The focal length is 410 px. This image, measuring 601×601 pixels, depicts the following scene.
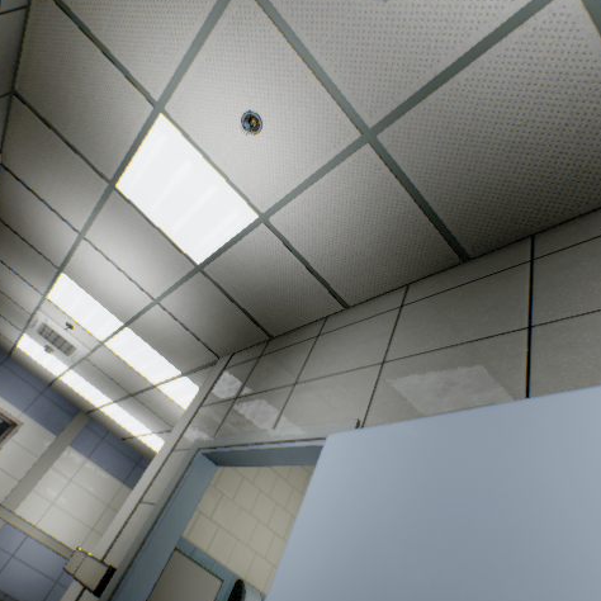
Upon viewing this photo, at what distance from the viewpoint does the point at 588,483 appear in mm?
1087

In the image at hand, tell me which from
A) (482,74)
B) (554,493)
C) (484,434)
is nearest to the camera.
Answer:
(554,493)

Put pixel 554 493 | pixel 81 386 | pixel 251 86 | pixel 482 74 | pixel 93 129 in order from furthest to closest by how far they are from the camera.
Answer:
pixel 81 386
pixel 93 129
pixel 251 86
pixel 482 74
pixel 554 493

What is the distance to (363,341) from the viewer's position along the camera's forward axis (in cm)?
277

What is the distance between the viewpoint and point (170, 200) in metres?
3.19

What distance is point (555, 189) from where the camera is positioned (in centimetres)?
211

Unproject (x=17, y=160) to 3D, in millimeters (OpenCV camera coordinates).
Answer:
(-2632, -1299, 3582)

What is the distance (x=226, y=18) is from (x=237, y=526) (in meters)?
4.16

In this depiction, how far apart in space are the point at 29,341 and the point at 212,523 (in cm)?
532

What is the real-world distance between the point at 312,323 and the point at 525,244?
1.77 metres

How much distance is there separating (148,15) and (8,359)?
8.44 meters

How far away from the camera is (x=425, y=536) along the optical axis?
132 centimetres

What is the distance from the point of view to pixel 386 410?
83.7 inches

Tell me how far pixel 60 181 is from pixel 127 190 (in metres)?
0.81

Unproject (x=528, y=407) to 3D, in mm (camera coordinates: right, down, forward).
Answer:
(733, 347, 1371)

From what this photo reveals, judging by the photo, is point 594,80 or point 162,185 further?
point 162,185

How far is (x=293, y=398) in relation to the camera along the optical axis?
113 inches

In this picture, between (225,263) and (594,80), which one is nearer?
(594,80)

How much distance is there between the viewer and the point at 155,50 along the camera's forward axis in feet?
7.73

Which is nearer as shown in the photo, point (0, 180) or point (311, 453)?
point (311, 453)

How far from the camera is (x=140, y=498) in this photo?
11.2ft

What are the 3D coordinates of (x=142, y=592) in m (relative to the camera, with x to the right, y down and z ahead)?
(-1.07, 1.98, 2.71)

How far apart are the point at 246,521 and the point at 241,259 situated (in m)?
2.65
